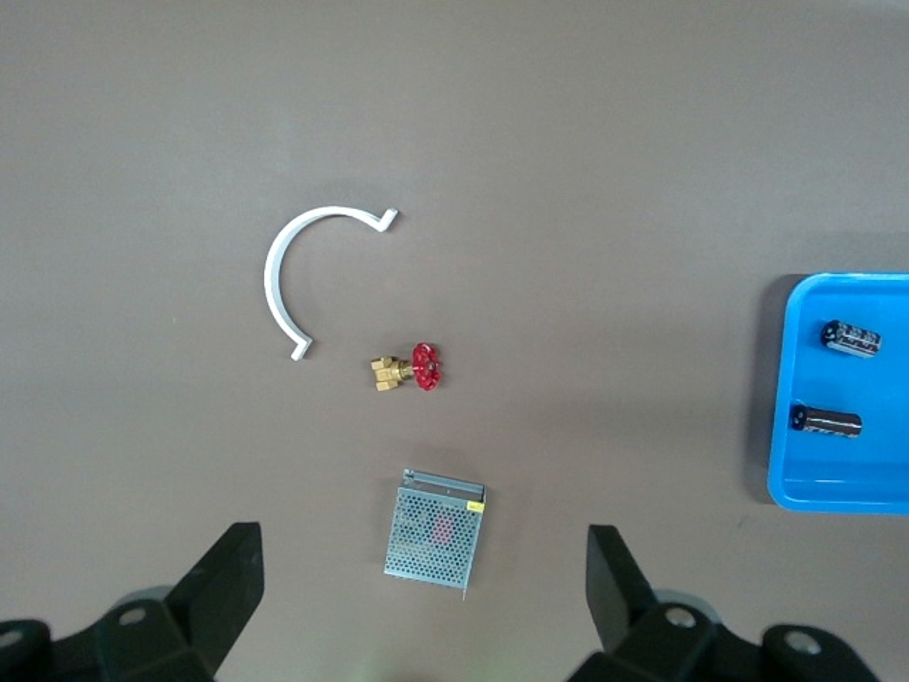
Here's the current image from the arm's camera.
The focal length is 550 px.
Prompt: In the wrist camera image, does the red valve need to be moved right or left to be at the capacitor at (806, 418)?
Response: Right.

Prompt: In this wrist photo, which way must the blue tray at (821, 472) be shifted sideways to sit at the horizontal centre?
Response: Left.

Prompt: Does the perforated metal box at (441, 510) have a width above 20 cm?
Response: No.

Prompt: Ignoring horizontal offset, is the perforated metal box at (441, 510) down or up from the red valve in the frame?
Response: Down.

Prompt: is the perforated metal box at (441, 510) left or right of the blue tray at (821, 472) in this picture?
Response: Left.

